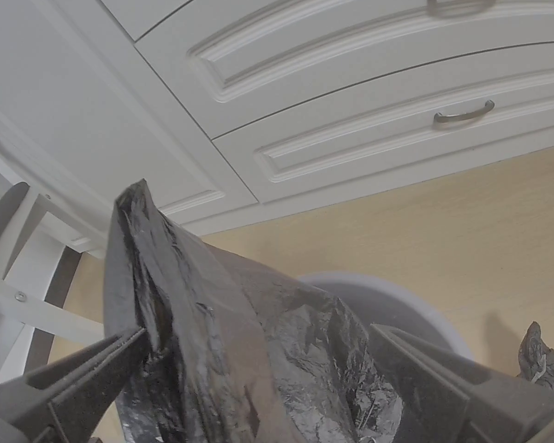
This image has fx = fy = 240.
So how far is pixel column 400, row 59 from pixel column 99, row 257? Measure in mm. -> about 1108 mm
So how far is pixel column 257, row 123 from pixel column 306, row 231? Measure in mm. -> about 261 mm
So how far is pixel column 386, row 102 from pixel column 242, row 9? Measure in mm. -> about 227 mm
